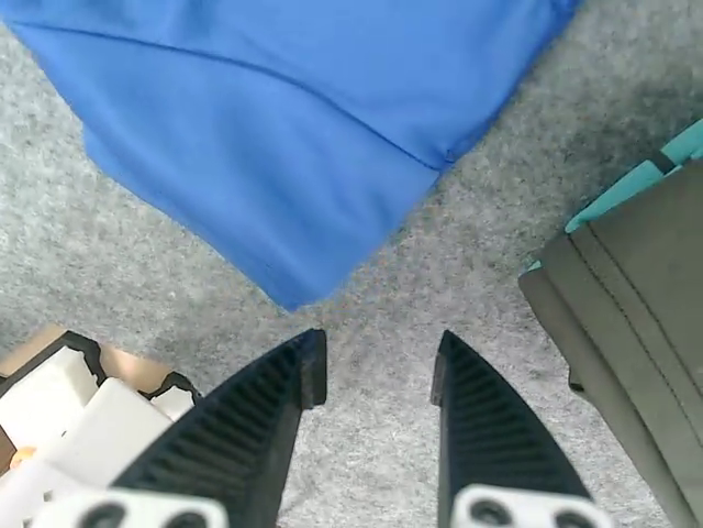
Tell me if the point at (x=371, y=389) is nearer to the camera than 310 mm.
Yes

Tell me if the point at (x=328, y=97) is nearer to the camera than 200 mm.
Yes

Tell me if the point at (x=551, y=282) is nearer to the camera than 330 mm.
Yes

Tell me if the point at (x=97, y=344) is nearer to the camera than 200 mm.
No

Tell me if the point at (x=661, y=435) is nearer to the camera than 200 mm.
Yes

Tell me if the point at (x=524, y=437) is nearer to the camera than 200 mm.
Yes

